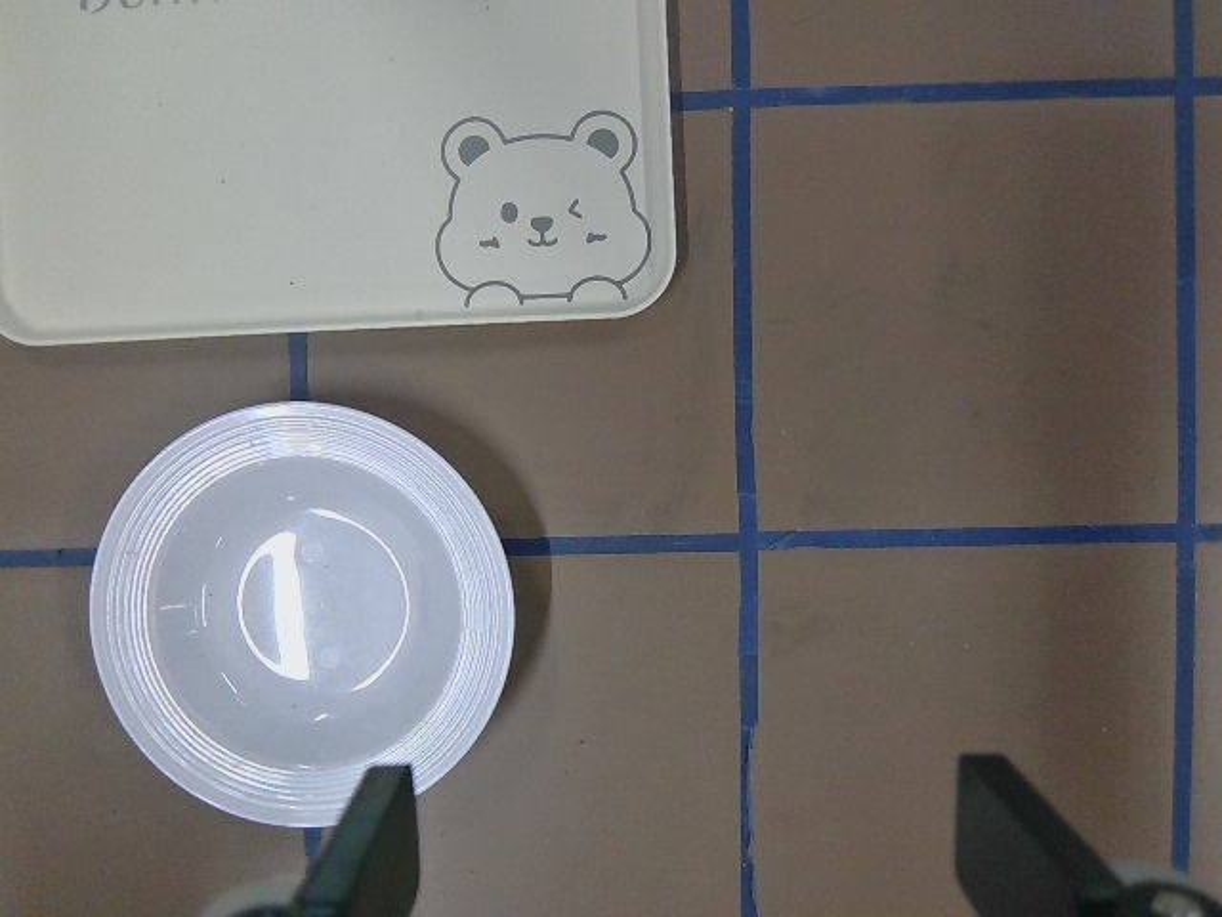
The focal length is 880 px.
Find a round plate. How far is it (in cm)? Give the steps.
Position in the image: (302, 597)
Edges: (103, 684), (497, 538)
Apparent size = sqrt((497 - 103)^2 + (684 - 538)^2) = 420 px
True size ≈ 22.4 cm
Distance from the camera = focal length * true size / apparent size = 880 * 22.4 / 420 = 46.9 cm
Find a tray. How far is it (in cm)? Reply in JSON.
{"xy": [226, 167], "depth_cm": 47.4}
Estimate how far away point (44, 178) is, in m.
0.48
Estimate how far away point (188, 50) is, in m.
0.47
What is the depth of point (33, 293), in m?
0.48
